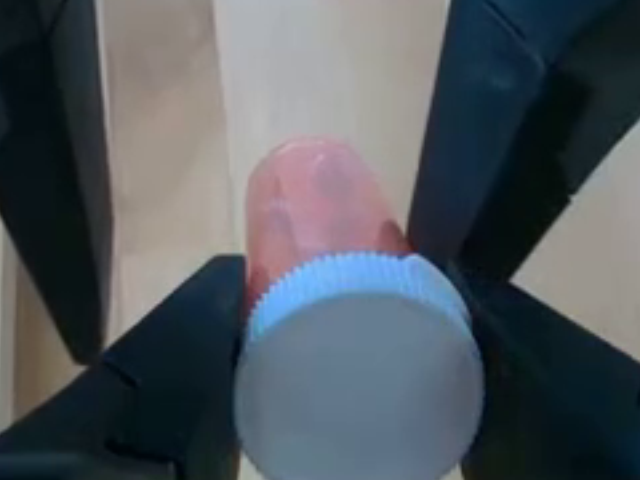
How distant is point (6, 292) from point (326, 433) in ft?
0.823

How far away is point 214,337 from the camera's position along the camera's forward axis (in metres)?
0.081

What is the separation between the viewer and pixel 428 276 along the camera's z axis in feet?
0.288

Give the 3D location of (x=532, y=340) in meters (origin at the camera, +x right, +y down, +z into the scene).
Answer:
(0.019, 0.009, 0.082)

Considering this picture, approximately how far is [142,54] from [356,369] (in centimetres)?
30.9

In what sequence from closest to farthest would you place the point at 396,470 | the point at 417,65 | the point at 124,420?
1. the point at 124,420
2. the point at 396,470
3. the point at 417,65

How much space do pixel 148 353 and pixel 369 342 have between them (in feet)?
0.069

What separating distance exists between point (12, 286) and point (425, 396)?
25.9 centimetres

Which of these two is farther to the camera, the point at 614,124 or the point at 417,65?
the point at 417,65

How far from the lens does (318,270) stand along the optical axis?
0.086 m

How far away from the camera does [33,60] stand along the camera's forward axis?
8.9 cm

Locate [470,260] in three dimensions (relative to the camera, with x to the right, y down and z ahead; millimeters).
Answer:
(21, 3, 123)

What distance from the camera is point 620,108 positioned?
0.106 metres

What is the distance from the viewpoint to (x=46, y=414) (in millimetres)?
67

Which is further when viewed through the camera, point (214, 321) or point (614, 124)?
point (614, 124)

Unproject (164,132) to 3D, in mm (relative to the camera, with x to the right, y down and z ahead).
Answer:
(-66, -46, 360)

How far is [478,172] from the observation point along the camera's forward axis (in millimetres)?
119

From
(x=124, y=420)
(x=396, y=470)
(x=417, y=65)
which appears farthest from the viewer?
(x=417, y=65)

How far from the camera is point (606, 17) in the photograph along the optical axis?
0.096m

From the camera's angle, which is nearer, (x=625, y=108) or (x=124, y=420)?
(x=124, y=420)

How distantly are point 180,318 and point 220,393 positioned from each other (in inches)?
0.52

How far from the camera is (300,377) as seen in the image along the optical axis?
0.084 metres
